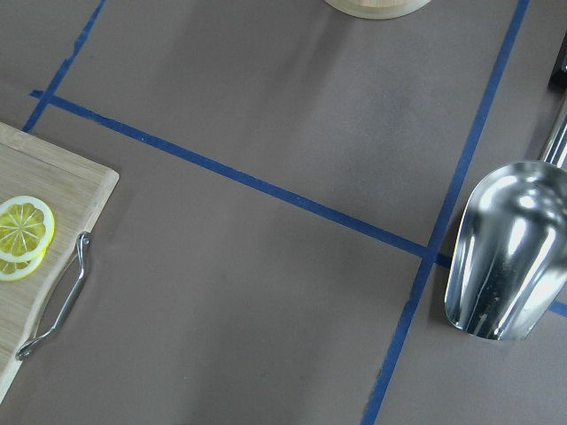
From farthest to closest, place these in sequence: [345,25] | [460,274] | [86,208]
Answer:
[345,25], [86,208], [460,274]

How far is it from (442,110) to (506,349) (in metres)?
0.218

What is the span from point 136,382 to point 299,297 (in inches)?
6.10

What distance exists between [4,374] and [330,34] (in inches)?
16.70

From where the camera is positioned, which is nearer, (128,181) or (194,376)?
(194,376)

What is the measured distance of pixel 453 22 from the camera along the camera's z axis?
16.00 inches

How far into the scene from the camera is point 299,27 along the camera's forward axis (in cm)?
41.3

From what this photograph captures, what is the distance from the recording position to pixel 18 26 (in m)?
0.431

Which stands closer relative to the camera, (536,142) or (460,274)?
(460,274)

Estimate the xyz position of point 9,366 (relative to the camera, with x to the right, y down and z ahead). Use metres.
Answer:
(-0.229, 0.129, 0.340)

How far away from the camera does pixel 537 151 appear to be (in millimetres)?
373

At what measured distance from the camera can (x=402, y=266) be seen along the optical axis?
357 mm

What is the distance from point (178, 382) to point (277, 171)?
20.2cm

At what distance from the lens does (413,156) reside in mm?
377

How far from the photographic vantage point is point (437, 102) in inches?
15.28

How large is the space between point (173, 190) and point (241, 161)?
0.226ft

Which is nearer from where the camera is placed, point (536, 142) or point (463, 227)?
point (463, 227)

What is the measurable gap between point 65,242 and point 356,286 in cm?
25.8

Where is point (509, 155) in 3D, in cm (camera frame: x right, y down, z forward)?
(20.5, -5.1, 37.3)

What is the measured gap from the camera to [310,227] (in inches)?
14.46

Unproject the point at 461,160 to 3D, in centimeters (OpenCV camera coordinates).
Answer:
(16.1, -4.6, 37.4)

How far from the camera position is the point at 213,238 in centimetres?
36.9

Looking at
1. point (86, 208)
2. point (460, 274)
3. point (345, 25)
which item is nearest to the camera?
point (460, 274)
